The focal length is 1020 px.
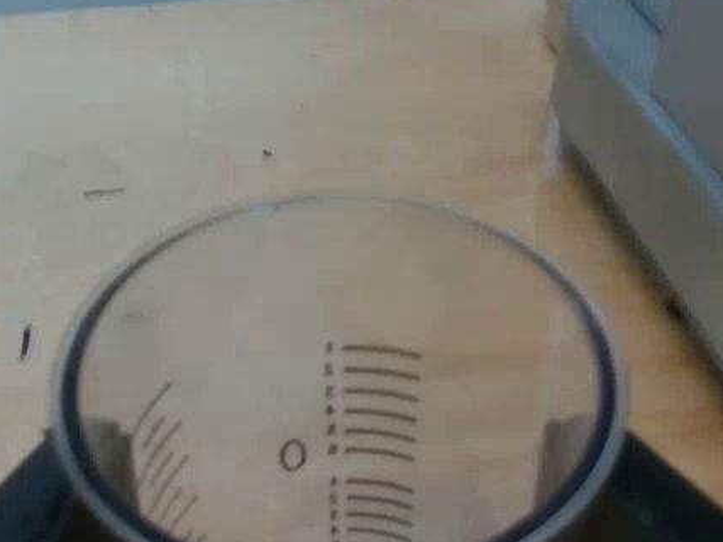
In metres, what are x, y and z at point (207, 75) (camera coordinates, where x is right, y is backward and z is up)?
(-0.058, -0.386, 0.074)

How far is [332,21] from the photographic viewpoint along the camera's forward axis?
1.382ft

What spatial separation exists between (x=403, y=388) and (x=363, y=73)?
27.4 cm

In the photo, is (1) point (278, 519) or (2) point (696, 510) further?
(1) point (278, 519)

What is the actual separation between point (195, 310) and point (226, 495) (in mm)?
29

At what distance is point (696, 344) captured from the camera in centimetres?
27.1

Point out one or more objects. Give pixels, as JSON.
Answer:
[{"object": "clear measuring glass", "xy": [341, 402]}]

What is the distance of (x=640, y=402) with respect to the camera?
25.6cm

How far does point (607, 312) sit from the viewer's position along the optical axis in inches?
11.07

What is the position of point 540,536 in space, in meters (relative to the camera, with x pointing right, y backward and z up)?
(0.014, -0.084, -0.021)

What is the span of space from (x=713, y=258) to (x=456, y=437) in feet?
0.441

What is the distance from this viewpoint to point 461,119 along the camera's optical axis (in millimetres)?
361

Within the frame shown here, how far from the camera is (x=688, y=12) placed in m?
0.246

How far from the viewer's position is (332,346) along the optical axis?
0.127 metres

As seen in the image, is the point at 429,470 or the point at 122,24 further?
the point at 122,24

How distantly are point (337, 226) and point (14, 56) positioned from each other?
0.318m

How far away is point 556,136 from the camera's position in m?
0.351

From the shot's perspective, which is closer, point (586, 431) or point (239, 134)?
point (586, 431)
